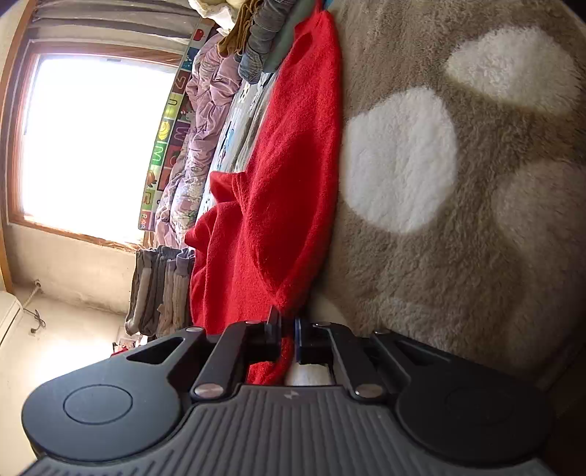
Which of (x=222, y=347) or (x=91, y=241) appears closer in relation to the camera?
(x=222, y=347)

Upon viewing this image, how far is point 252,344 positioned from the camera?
3.57 inches

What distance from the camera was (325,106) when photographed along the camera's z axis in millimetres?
147

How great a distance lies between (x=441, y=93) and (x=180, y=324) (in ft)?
2.30

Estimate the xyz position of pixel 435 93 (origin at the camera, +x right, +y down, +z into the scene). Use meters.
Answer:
(0.055, -0.058, 0.079)

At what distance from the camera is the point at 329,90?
145 mm

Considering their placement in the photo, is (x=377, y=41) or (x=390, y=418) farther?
(x=377, y=41)

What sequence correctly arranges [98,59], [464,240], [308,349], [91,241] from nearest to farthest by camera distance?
[464,240] → [308,349] → [98,59] → [91,241]

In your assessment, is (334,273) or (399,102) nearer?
(399,102)

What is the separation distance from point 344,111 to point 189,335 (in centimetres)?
13.5

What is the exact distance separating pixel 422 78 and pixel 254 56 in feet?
1.13

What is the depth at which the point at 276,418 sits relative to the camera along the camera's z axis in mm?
48

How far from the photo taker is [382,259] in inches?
4.00

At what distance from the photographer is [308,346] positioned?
0.09m

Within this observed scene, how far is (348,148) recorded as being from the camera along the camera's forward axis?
13.1 cm

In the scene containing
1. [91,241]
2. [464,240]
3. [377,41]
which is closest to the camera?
[464,240]

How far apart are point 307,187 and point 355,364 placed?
10.6 centimetres

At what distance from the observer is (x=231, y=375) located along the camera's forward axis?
0.06 metres

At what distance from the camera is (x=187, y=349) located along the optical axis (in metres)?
0.07

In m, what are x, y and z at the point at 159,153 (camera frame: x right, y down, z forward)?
(-0.882, -0.637, 1.631)

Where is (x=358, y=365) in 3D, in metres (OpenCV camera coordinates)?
(0.018, 0.032, 0.067)

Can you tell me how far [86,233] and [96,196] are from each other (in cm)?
34.0

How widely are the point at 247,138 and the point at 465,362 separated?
1.455 feet
